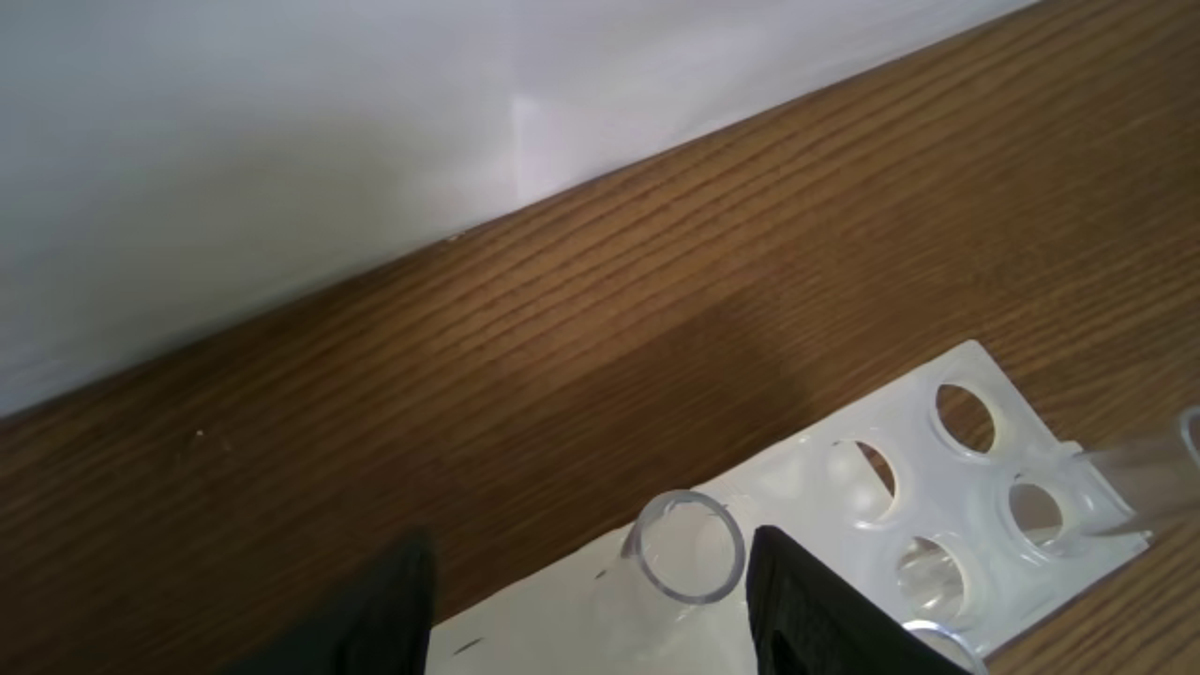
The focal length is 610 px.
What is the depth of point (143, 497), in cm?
20.4
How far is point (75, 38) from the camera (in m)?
0.132
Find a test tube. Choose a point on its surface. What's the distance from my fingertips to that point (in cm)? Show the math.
Where the fingertips would meet: at (589, 563), depth: about 9.7 cm
Test tube: at (672, 572), depth: about 12.0 cm
Ahead = object depth - fingertip depth = 12.0 - 9.7 = 2.3 cm
Right of the fingertips: about 1.6 cm
Down from the fingertips: about 1.1 cm
Straight-line distance = sqrt(ahead^2 + right^2 + down^2) = sqrt(2.3^2 + 1.6^2 + 1.1^2) = 3.0 cm
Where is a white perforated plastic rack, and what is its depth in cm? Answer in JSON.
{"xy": [807, 488], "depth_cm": 13.0}
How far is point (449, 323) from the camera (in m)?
0.235
